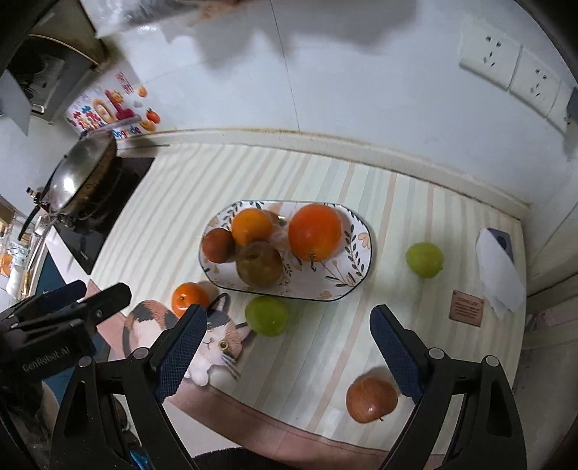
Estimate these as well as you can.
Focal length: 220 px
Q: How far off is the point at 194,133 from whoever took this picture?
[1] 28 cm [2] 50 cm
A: 2
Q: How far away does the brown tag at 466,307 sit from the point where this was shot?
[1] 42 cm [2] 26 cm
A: 2
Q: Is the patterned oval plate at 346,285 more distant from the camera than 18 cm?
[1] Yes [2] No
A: 1
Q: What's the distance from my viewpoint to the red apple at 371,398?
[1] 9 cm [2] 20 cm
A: 2
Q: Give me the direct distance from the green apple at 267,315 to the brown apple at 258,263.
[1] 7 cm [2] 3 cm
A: 1
